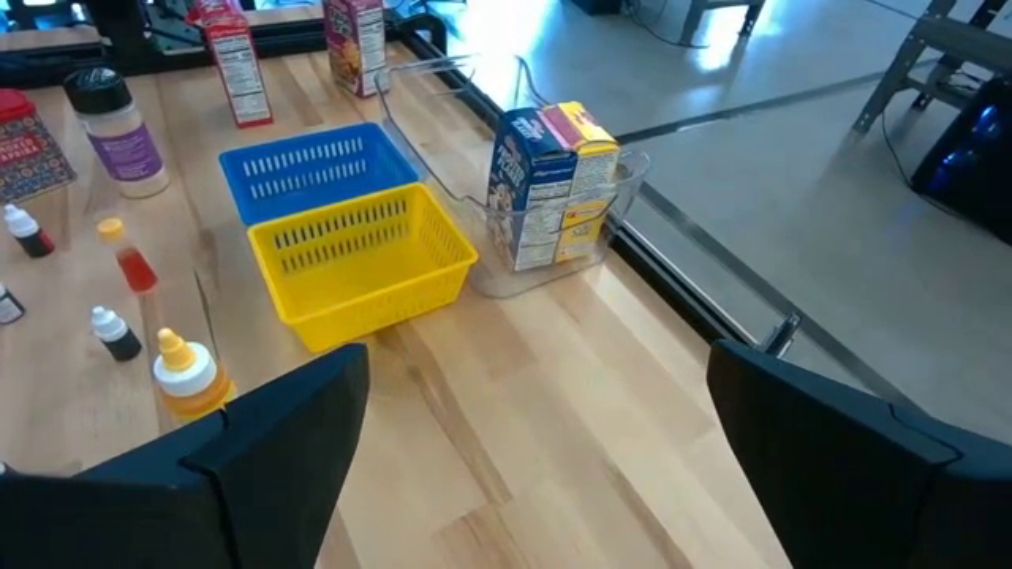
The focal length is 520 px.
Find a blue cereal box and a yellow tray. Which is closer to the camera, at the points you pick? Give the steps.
Blue cereal box: at (535, 160), depth: about 38.5 cm
Yellow tray: at (367, 260), depth: about 46.7 cm
Compare the depths: 38.5 < 46.7
Closer: blue cereal box
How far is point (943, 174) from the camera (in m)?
2.164
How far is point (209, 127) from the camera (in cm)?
59.9
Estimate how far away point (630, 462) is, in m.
0.359
